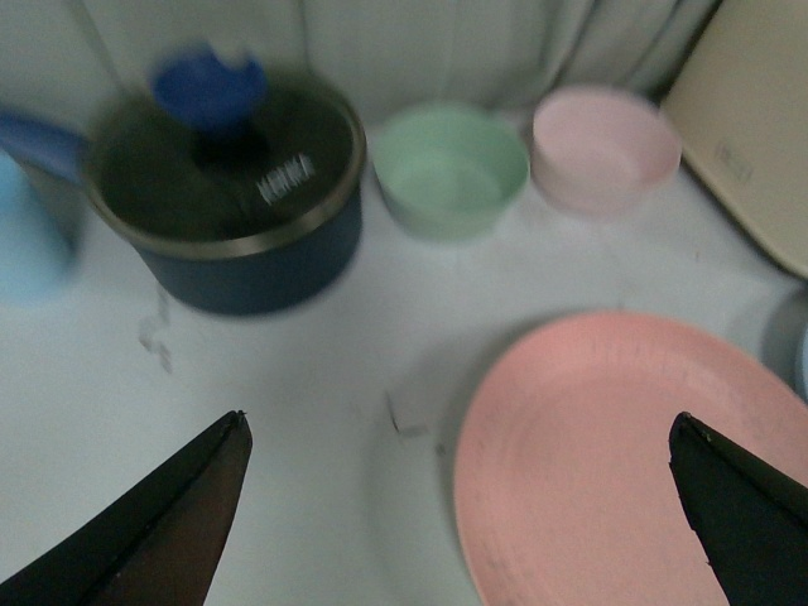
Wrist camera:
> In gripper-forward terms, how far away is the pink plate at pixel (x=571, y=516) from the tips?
~0.109 meters
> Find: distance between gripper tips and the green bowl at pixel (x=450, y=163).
~0.357 meters
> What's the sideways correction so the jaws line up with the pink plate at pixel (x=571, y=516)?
right: 0.086 meters
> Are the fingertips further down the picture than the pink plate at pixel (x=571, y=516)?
no
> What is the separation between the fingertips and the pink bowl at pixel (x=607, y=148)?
~0.420 meters
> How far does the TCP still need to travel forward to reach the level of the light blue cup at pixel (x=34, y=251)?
~0.220 meters
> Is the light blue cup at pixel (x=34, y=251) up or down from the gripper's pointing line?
down
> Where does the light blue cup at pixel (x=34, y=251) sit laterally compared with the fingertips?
left: 0.246 meters
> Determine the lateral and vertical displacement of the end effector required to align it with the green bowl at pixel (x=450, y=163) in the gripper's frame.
right: 0.031 meters; down: 0.036 meters
